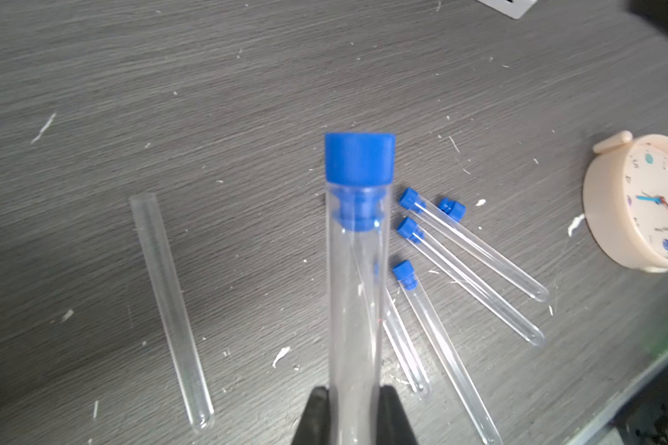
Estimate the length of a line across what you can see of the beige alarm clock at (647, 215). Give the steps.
Physical size ≈ 12.9 cm
Opposite edges: (642, 270), (655, 134)
Size in the image = √((655 − 642)² + (270 − 134)²) = 137 px
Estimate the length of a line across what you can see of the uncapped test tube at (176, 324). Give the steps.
Physical size ≈ 15.0 cm
Opposite edges: (141, 194), (204, 427)
Size in the image = √((204 − 141)² + (427 − 194)²) = 241 px
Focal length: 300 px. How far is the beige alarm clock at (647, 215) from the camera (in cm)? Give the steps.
Distance = focal length × physical size ÷ size in the image = 300 × 12.9 ÷ 137 = 28.2 cm
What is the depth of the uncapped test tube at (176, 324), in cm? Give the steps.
Distance = focal length × physical size ÷ size in the image = 300 × 15.0 ÷ 241 = 18.7 cm
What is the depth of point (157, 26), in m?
0.226
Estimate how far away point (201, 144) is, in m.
0.221
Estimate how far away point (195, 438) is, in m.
0.192
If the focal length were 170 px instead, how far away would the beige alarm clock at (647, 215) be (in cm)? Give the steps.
Distance = focal length × physical size ÷ size in the image = 170 × 12.9 ÷ 137 = 16.0 cm
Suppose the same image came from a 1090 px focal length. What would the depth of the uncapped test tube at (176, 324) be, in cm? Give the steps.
Distance = focal length × physical size ÷ size in the image = 1090 × 15.0 ÷ 241 = 67.8 cm
